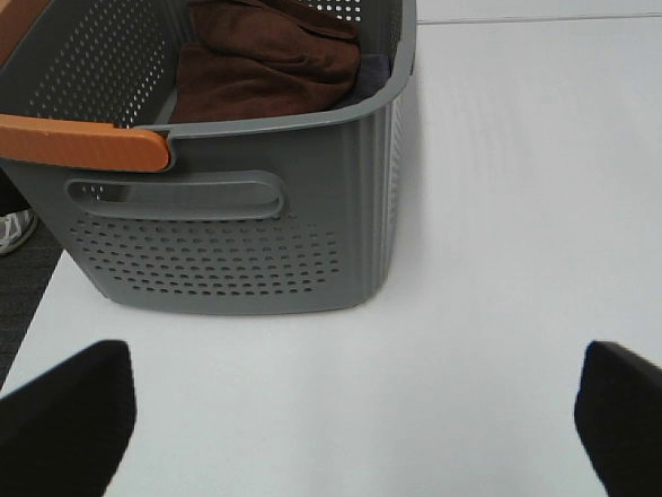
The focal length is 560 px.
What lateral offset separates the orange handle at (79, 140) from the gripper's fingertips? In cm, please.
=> 13.3 centimeters to the left.
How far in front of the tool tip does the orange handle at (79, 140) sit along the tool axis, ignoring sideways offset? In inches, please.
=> 6.7 inches.
